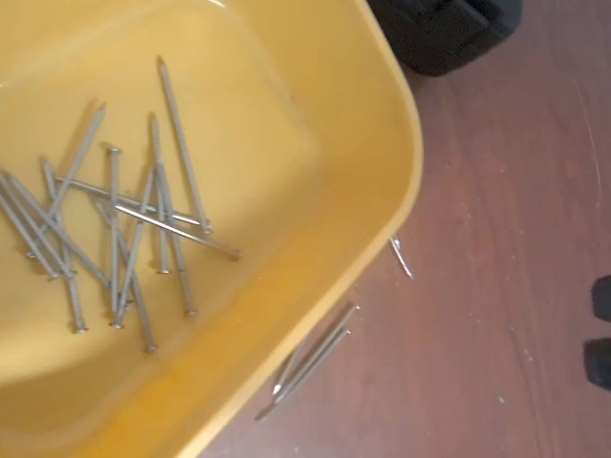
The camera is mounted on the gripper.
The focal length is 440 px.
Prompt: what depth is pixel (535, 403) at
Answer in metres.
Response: Depth: 0.371m.

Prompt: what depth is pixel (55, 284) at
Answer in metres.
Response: Depth: 0.176m.

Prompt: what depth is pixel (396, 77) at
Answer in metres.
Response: Depth: 0.227m.

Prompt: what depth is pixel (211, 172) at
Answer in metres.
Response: Depth: 0.230m.

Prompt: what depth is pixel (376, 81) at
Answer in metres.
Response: Depth: 0.233m.

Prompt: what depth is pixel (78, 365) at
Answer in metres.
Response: Depth: 0.177m.

